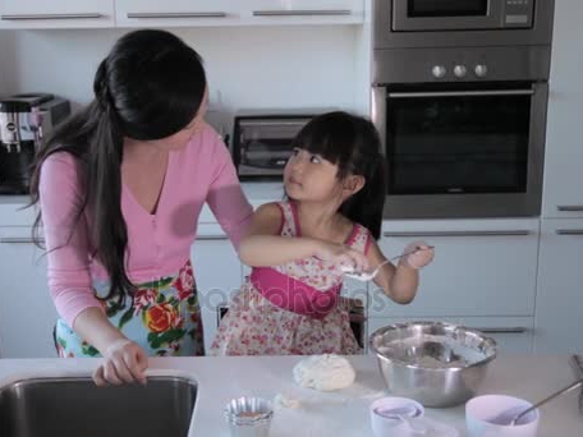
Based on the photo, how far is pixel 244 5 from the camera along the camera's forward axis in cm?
255

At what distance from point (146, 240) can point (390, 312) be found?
1.32 m

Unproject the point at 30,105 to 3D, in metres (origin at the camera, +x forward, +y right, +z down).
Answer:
(2.50, -0.86, -0.37)

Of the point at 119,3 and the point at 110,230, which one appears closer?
the point at 110,230

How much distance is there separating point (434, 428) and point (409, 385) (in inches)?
3.2

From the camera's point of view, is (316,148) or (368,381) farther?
(316,148)

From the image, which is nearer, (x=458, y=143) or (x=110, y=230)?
(x=110, y=230)

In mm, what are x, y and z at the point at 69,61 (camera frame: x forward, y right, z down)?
(2918, -846, -597)

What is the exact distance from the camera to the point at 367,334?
2.59 meters

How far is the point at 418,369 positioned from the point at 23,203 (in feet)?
5.73

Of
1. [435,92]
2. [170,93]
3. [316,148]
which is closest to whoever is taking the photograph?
[170,93]

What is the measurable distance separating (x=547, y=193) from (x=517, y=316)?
43 cm

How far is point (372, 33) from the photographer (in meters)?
2.44

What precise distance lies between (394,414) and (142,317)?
0.65m

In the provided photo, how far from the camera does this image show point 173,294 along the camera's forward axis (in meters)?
1.58

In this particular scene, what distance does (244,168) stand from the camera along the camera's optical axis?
269cm

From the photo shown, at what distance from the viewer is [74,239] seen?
54.4 inches

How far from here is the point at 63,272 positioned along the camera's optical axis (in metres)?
1.37

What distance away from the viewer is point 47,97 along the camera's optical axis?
2689mm

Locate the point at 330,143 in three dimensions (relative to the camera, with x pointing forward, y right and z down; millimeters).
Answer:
(1516, 76, -146)

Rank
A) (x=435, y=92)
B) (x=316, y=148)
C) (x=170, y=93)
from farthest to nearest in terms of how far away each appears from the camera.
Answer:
(x=435, y=92)
(x=316, y=148)
(x=170, y=93)

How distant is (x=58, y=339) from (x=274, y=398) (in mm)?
577

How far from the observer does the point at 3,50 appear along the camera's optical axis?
288 cm
